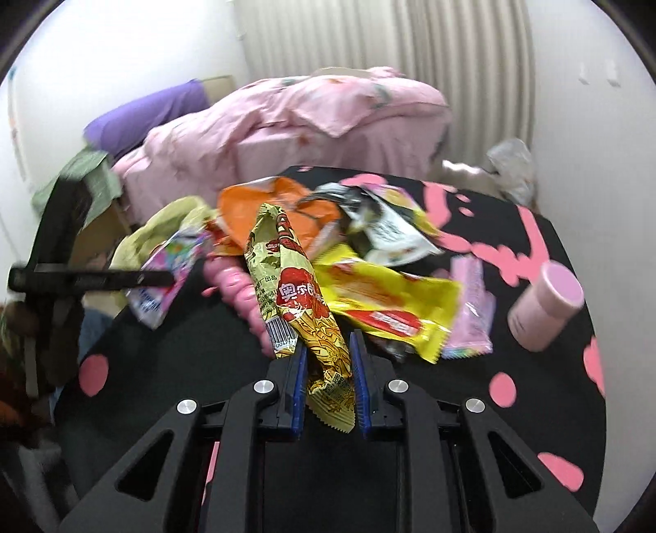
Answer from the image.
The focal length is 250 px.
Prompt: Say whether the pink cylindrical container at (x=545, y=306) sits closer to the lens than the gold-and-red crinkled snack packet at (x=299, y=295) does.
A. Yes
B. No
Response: B. No

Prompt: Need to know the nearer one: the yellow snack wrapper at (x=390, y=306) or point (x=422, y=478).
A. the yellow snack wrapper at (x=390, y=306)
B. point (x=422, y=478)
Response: B. point (x=422, y=478)

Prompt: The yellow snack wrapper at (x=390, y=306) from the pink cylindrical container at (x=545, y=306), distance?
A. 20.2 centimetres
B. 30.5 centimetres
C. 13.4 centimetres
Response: C. 13.4 centimetres

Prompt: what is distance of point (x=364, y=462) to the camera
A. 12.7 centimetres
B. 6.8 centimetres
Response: A. 12.7 centimetres

